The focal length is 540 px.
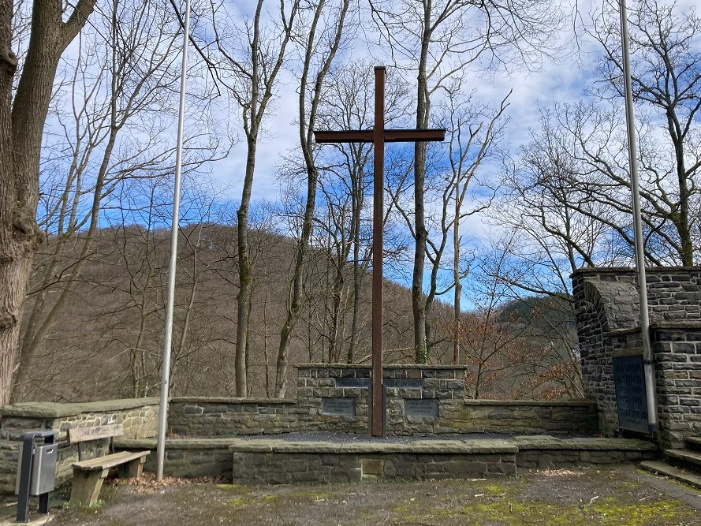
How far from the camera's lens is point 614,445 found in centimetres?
682

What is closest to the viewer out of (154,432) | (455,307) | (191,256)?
(154,432)

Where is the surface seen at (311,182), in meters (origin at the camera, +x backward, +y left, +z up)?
(-14.62, 1.04, 2.16)

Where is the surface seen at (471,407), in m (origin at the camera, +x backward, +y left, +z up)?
(-9.28, -2.07, -2.48)

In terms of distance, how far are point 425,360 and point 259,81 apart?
825 centimetres

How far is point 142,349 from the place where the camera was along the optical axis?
14923 millimetres

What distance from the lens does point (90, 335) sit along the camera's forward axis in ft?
49.7

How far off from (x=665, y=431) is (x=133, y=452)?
6756mm

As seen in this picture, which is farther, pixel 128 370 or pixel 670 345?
pixel 128 370

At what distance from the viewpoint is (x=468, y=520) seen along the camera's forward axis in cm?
474

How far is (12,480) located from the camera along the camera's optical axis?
6141 millimetres

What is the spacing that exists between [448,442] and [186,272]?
39.6 ft

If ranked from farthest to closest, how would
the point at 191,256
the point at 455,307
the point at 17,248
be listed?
the point at 455,307 > the point at 191,256 > the point at 17,248

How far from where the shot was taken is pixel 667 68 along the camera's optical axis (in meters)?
17.5

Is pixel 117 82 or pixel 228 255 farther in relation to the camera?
pixel 228 255

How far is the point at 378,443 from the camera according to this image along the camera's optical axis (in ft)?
22.1

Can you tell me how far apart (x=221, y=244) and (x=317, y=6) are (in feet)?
24.7

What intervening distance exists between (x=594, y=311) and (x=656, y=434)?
9.99 ft

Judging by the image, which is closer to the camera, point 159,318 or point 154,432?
point 154,432

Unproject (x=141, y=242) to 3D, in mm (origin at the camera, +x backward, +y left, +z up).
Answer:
(-15713, 5985, 588)

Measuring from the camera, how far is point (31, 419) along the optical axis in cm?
622

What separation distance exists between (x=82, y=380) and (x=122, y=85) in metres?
7.90

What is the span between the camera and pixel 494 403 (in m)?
9.31
